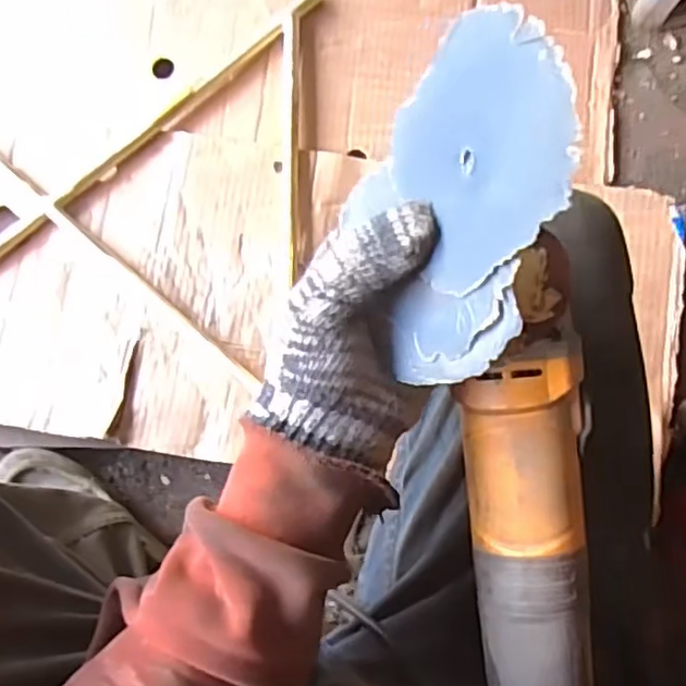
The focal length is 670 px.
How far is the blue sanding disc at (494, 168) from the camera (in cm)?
25.6
